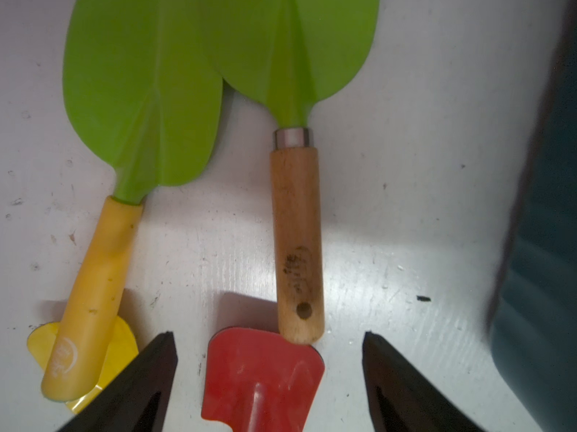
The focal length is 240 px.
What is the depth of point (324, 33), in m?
0.10
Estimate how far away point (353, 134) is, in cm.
11.5
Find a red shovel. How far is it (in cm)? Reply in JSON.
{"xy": [256, 380], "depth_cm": 14.5}
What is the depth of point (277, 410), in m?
0.16
